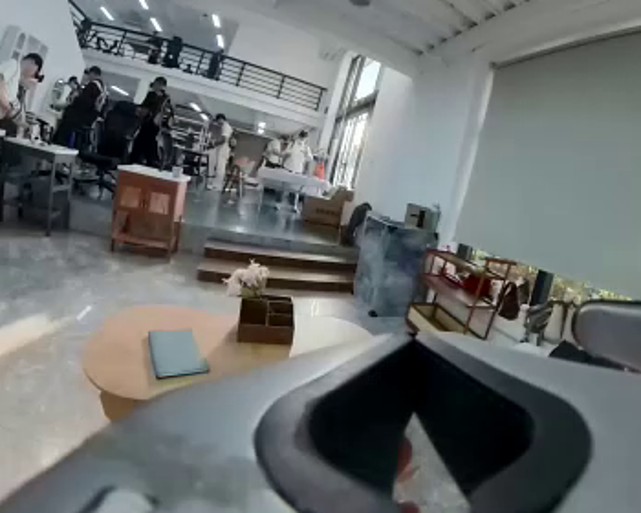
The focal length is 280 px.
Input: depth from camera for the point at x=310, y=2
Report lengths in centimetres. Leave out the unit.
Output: 218.8
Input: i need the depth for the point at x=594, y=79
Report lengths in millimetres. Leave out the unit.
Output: 975
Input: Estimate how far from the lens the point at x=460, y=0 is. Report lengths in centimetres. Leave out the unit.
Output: 148.4
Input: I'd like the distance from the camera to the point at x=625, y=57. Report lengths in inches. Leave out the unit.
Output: 28.7
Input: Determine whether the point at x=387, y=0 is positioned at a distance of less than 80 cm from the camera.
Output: no
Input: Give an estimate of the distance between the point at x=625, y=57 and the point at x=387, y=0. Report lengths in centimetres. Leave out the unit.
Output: 211.4
